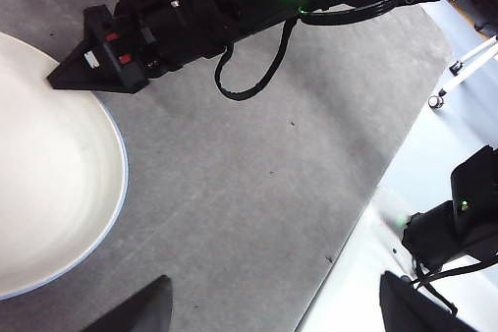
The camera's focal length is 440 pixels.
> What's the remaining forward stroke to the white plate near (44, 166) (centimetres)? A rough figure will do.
20 cm.
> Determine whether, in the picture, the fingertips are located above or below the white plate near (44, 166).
Below.
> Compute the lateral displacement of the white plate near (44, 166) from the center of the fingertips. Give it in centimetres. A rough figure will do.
17 cm to the left.
